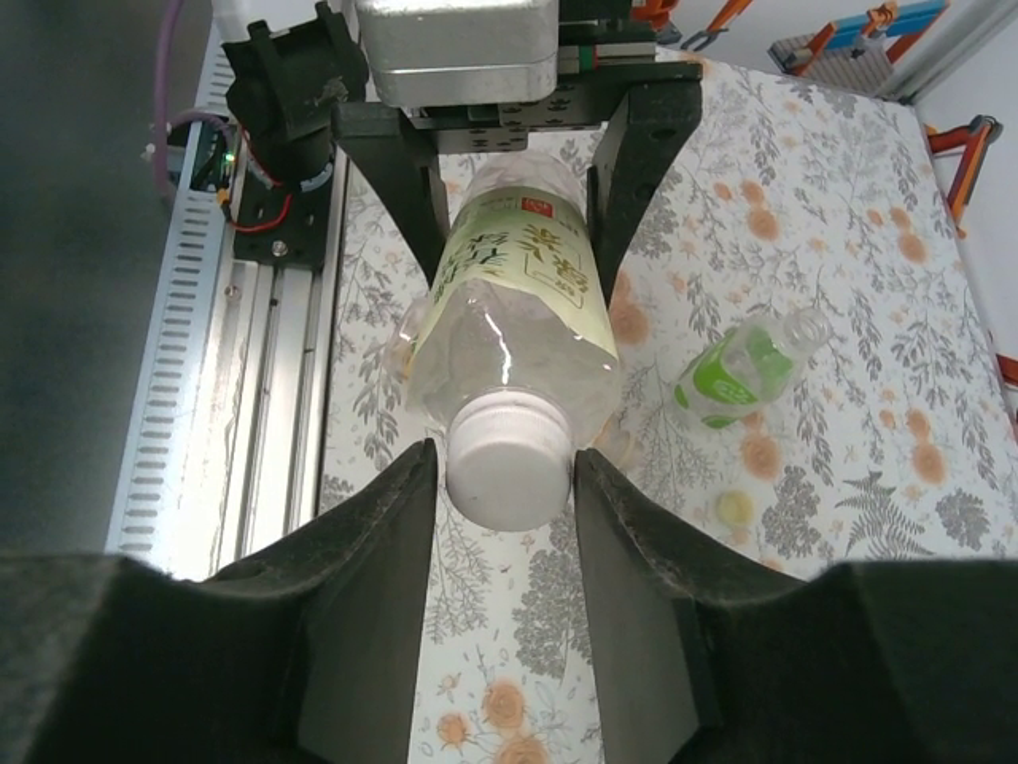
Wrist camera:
When the loose cap at (735, 508) is dragged toward the photo's centre, which side of it trails, right or left?
Options: right | left
right
Which of the green bottle at (735, 370) or the loose cap at (735, 508) leaves more empty space between itself and the bottom of the image?
Options: the loose cap | the green bottle
the green bottle
